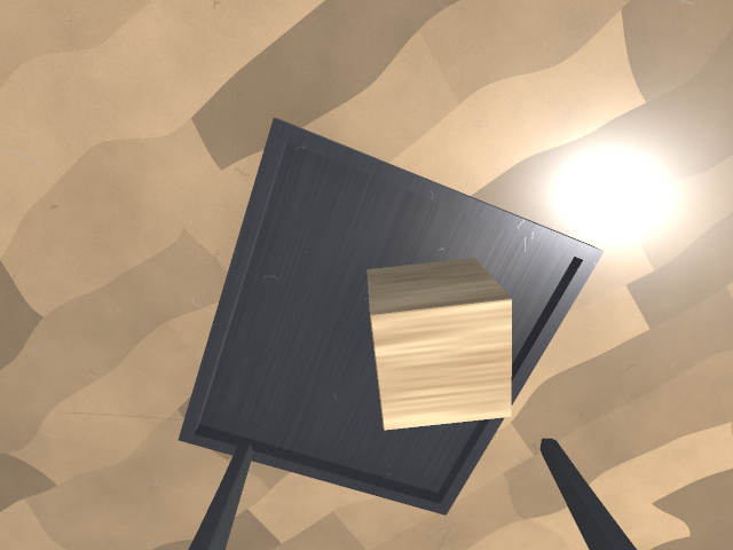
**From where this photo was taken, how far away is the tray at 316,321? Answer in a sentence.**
From the viewpoint of this photo, the tray at 316,321 is 203 millimetres away.

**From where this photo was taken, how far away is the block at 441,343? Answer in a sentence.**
From the viewpoint of this photo, the block at 441,343 is 151 millimetres away.

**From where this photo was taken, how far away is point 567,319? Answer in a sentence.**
From the viewpoint of this photo, point 567,319 is 209 millimetres away.

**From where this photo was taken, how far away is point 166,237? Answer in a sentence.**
From the viewpoint of this photo, point 166,237 is 190 millimetres away.

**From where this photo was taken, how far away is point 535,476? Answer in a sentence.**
From the viewpoint of this photo, point 535,476 is 242 millimetres away.

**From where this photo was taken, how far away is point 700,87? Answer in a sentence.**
From the viewpoint of this photo, point 700,87 is 174 millimetres away.

